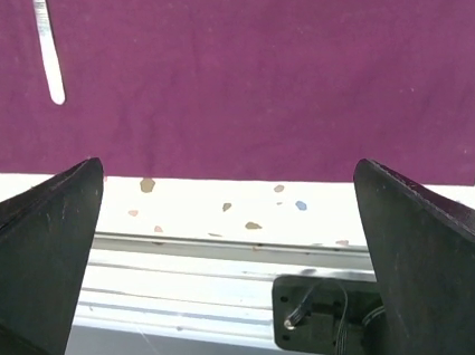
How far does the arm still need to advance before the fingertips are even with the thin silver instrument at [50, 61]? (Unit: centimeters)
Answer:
approx. 15.0 cm
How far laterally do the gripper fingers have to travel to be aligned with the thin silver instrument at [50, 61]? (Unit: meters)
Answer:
0.130 m left
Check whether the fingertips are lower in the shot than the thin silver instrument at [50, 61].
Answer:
yes
